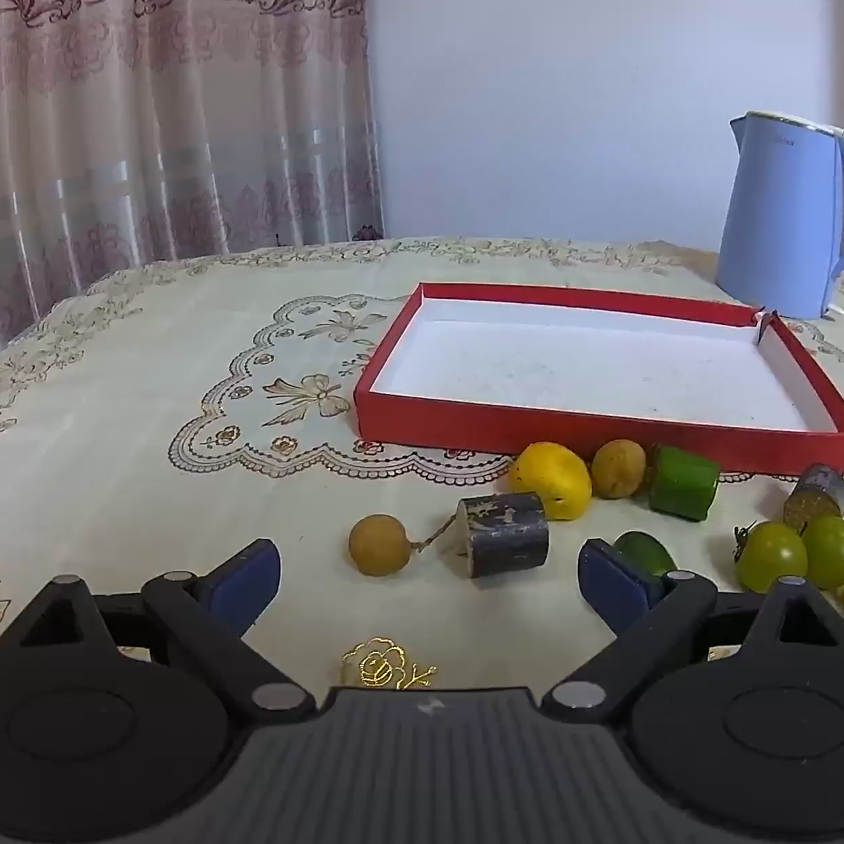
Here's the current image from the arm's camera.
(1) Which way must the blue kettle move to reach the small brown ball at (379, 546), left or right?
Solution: left
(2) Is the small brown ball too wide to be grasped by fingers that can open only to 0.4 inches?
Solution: Yes
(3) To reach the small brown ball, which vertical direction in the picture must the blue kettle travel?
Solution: down
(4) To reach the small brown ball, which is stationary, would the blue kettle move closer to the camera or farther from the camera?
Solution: closer
